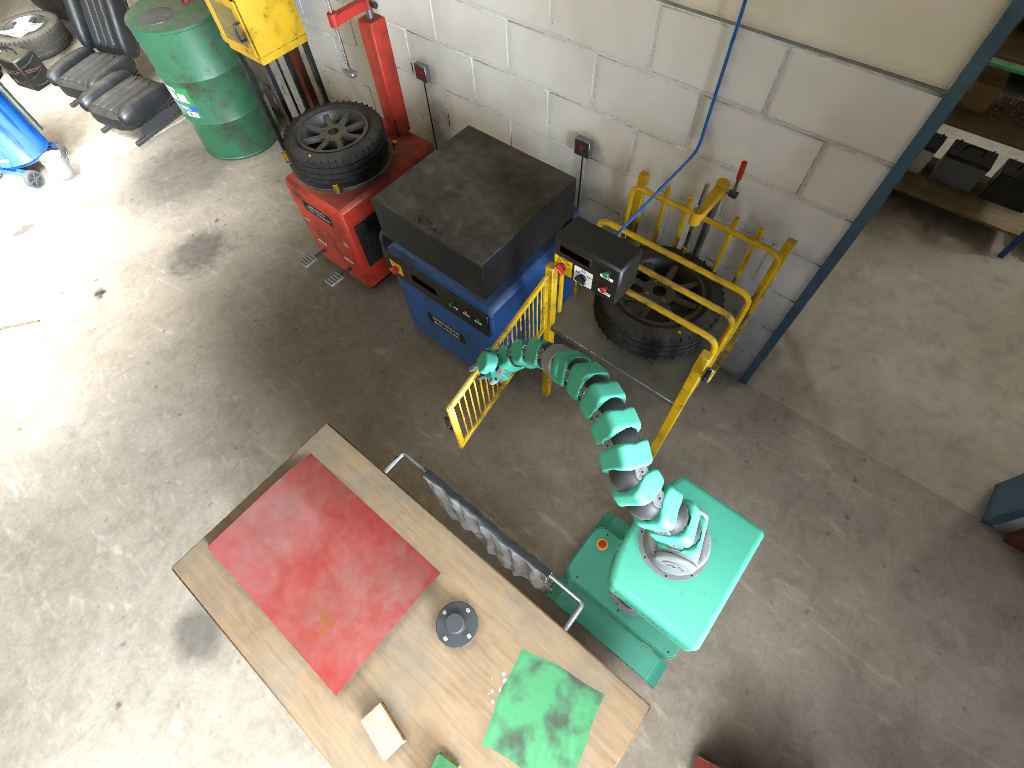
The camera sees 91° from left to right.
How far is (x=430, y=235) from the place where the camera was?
1996mm

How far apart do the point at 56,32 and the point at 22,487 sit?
4.559m

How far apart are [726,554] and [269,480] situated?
1400 millimetres

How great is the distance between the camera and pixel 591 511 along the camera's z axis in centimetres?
238.8

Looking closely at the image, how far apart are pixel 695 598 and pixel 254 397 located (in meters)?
2.457

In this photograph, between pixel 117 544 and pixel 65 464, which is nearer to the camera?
pixel 117 544

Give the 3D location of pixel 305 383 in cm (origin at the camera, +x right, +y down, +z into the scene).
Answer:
(-115.6, -0.3, 280.0)

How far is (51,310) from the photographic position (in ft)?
10.287

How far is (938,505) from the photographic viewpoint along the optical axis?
92.00 inches

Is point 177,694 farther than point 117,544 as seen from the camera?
No

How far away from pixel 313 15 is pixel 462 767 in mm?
3642

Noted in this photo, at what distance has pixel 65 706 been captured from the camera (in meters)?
2.081

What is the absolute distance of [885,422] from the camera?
2.549m

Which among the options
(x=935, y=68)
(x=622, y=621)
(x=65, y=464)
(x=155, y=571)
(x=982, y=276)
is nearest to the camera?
(x=935, y=68)

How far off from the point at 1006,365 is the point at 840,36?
230.4 centimetres

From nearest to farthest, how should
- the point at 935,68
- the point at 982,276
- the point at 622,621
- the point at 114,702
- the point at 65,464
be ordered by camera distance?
the point at 935,68
the point at 622,621
the point at 114,702
the point at 65,464
the point at 982,276

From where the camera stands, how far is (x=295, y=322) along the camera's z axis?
301.2 centimetres

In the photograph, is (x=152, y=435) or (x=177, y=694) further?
(x=152, y=435)

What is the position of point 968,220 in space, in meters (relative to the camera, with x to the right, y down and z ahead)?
(2.917, -1.045, 3.196)

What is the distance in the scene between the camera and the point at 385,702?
1318 millimetres

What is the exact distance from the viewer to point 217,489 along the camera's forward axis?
8.257ft

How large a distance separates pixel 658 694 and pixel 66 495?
117.10 inches

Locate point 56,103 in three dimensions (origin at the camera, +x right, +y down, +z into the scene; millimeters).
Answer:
(-3879, -2388, 4259)
